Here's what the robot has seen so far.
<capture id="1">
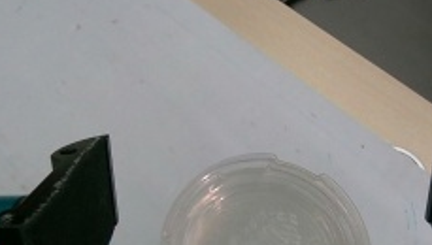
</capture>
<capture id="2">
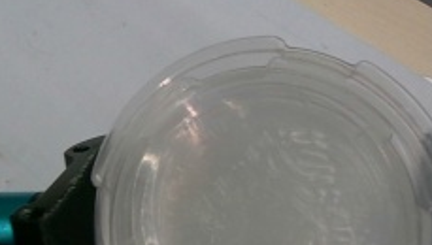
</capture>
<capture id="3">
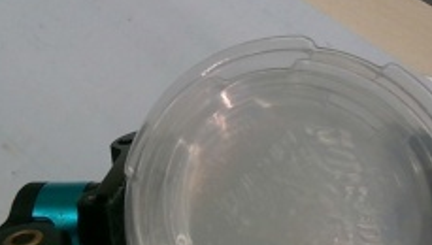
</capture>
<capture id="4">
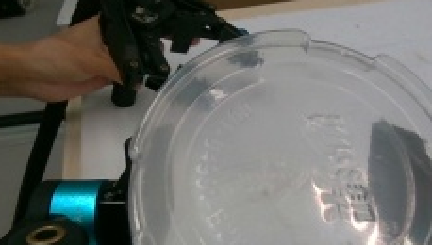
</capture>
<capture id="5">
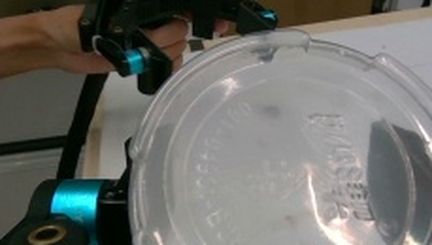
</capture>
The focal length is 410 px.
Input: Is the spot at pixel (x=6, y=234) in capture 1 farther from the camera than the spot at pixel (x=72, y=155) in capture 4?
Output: No
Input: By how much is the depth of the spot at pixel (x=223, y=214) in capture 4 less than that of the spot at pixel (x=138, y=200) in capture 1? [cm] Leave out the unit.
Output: 20.4
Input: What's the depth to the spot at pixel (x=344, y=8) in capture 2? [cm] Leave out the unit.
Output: 31.6
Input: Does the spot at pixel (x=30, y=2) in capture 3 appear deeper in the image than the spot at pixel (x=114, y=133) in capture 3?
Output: Yes
